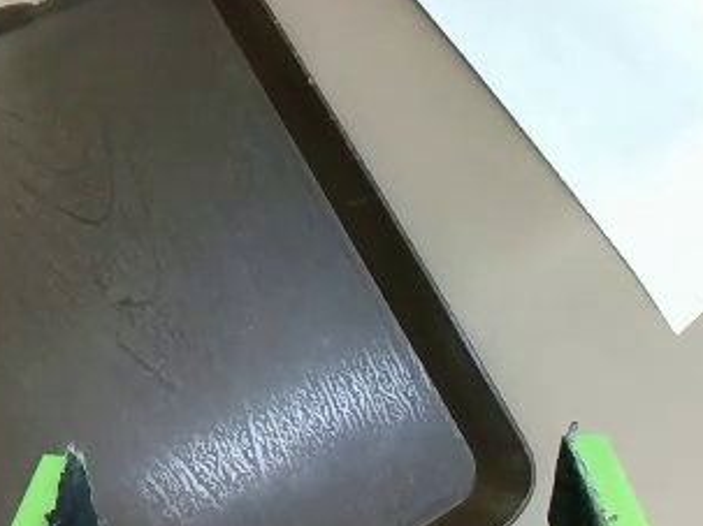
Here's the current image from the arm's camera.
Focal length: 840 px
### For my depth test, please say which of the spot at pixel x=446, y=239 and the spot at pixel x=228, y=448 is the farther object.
The spot at pixel x=446, y=239

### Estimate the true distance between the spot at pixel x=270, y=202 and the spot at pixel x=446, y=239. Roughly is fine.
About 101 mm

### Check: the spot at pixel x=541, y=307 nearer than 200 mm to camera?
No

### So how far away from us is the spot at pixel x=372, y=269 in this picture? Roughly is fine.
About 442 mm

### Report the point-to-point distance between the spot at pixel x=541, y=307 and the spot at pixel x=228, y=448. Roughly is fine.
About 191 mm

